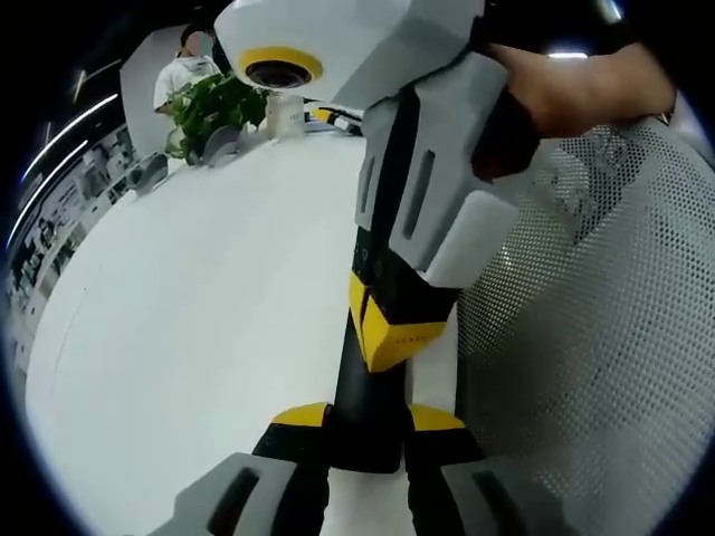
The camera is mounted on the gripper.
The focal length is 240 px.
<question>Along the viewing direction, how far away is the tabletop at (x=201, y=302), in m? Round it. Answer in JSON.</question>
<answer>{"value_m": 0.17}</answer>
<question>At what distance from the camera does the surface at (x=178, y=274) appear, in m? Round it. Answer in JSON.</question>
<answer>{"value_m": 0.19}</answer>
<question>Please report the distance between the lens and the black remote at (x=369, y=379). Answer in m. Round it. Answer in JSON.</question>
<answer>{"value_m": 0.11}</answer>
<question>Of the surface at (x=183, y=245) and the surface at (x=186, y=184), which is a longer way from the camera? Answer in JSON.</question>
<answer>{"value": "surface at (x=186, y=184)"}</answer>
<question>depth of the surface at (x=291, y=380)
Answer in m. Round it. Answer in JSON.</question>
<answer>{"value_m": 0.13}</answer>
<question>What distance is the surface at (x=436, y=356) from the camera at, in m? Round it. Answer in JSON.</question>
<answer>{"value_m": 0.14}</answer>
